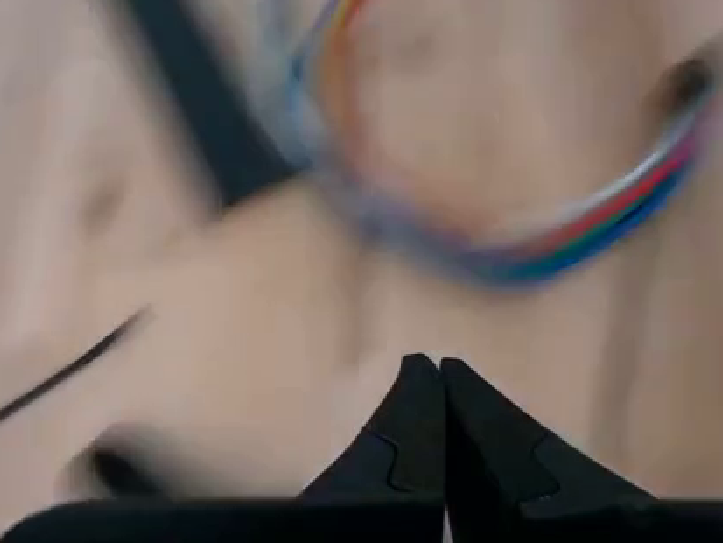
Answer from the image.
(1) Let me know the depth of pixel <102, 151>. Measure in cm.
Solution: 30.5 cm
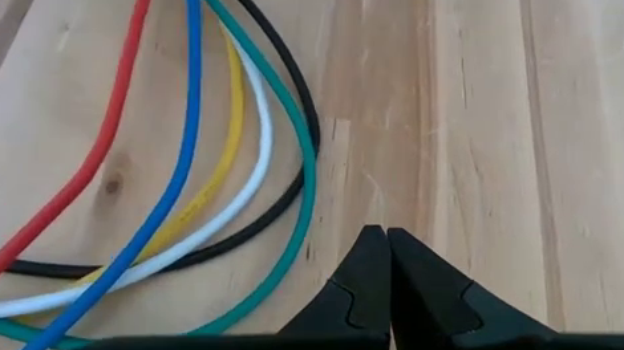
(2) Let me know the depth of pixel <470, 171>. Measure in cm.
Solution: 18.3 cm
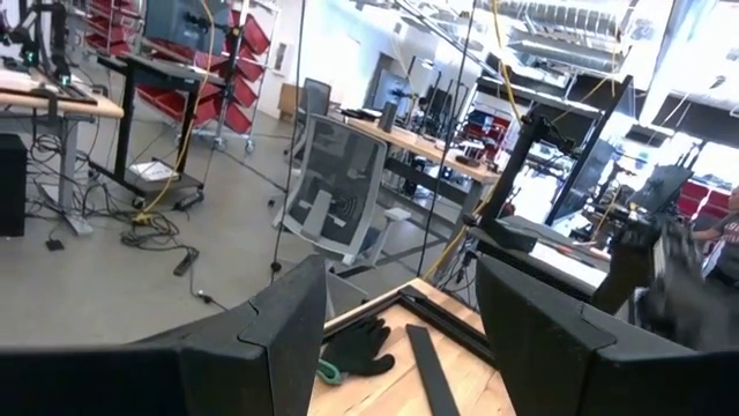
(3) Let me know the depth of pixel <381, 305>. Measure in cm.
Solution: 87.1 cm
